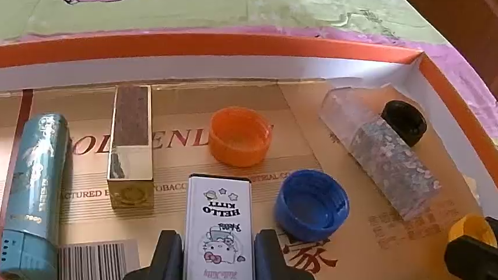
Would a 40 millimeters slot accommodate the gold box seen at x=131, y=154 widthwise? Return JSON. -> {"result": true}
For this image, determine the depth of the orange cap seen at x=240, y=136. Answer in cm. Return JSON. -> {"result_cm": 17.1}
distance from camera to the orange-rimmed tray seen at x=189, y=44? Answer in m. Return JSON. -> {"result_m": 0.184}
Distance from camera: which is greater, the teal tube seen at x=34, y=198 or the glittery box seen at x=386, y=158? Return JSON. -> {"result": "glittery box"}
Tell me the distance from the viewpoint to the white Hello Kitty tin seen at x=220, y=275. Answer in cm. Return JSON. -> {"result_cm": 11.3}
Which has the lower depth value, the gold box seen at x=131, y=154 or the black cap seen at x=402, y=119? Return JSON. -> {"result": "gold box"}
